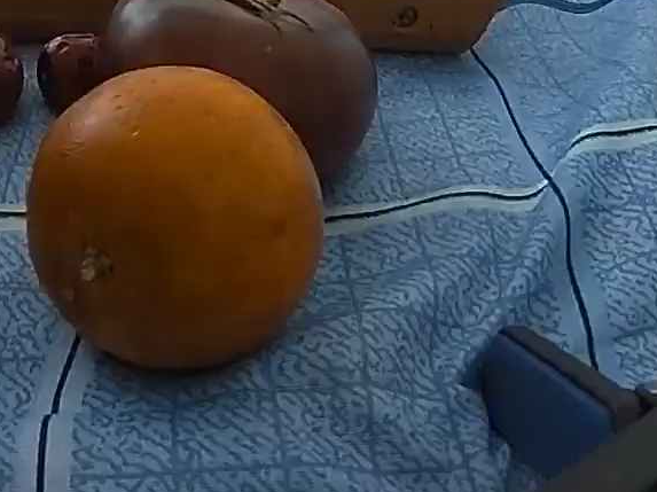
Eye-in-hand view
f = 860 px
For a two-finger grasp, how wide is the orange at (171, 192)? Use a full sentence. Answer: Measured across, the orange at (171, 192) comes to 50mm.
